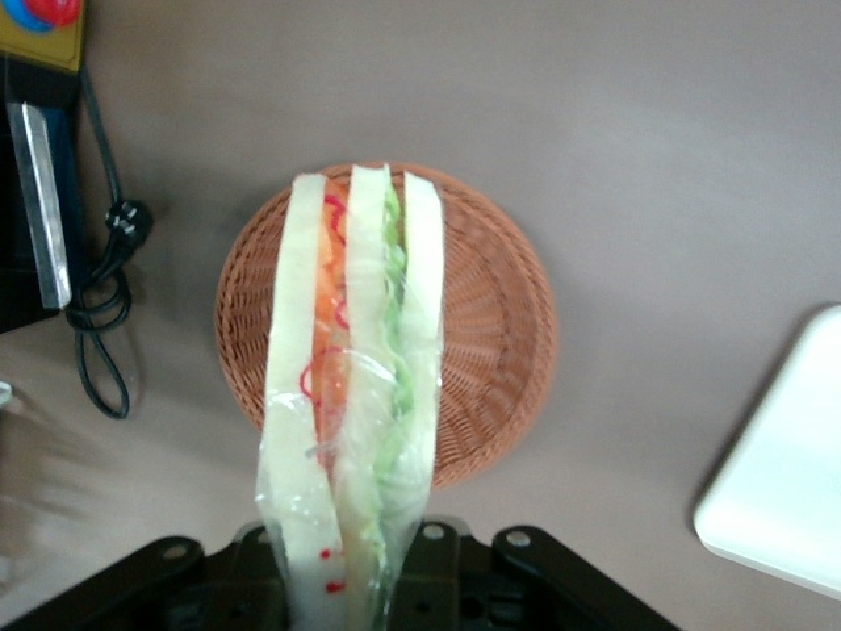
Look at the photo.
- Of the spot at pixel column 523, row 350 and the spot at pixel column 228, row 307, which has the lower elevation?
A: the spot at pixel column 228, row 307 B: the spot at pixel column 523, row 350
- B
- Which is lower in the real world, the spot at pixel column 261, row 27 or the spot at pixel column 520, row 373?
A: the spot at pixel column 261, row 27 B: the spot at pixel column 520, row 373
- A
